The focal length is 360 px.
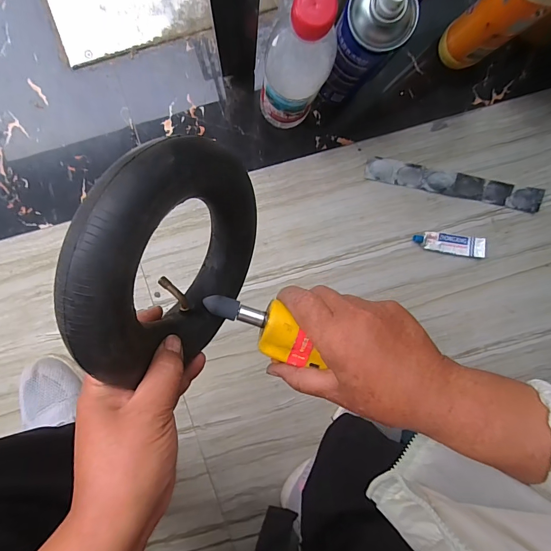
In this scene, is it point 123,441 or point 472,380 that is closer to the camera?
point 123,441

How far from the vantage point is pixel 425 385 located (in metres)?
0.249

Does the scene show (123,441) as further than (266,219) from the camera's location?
No

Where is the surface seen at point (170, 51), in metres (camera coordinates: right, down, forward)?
(-0.137, -0.292, 0.452)

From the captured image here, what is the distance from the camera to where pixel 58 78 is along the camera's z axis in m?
0.447

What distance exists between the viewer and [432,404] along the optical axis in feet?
0.807

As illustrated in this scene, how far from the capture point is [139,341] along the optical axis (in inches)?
8.94

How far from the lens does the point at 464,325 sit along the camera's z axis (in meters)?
0.545

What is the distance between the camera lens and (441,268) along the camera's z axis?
522mm

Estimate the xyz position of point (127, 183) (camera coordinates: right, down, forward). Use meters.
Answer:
(-0.075, -0.047, 0.178)

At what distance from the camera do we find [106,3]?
432mm

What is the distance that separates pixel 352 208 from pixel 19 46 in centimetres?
48.5

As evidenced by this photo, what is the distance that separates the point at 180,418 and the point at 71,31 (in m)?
0.547

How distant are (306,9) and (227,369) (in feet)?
1.464

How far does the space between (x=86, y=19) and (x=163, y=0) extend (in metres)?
0.100

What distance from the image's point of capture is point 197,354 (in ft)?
0.968

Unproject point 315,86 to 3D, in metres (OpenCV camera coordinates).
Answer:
(0.038, -0.183, 0.342)

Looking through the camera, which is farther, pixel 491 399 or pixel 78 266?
pixel 491 399

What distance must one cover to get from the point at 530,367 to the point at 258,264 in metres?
0.437

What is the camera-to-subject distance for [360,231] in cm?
51.1

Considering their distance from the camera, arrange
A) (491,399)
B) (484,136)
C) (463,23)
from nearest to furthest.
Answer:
(491,399), (463,23), (484,136)

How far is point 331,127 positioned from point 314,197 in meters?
0.097

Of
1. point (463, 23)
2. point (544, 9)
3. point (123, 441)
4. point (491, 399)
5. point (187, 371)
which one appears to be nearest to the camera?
point (123, 441)
